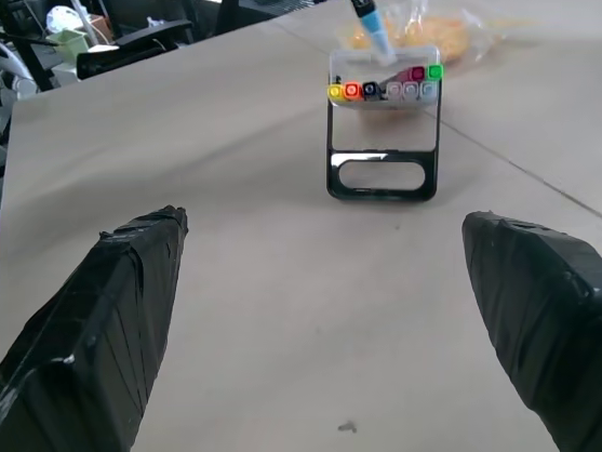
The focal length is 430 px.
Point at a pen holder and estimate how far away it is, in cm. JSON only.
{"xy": [362, 137], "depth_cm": 36.2}
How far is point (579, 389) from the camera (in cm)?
6.2
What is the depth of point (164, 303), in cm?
8.7
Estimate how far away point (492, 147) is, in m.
0.333
